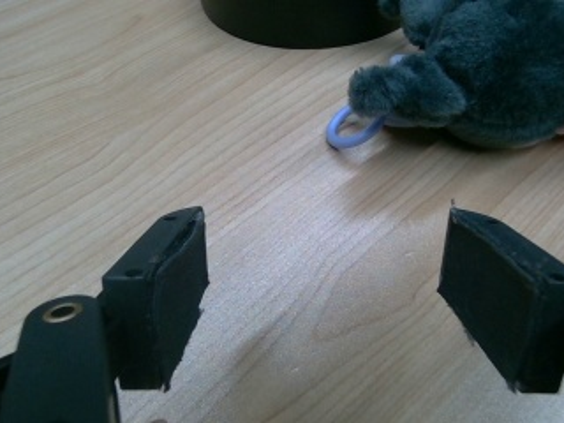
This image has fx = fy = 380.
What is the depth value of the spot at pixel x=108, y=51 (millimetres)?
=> It's about 222mm away.
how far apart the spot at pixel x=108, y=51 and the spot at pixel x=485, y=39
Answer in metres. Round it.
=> Just about 0.20m.
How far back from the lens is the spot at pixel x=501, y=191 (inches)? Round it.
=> The spot at pixel x=501, y=191 sits about 6in away.
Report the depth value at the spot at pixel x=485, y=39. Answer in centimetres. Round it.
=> Roughly 13cm from the viewpoint.
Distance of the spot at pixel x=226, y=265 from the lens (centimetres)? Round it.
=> It's about 14cm away.
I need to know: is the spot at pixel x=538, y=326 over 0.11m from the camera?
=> no
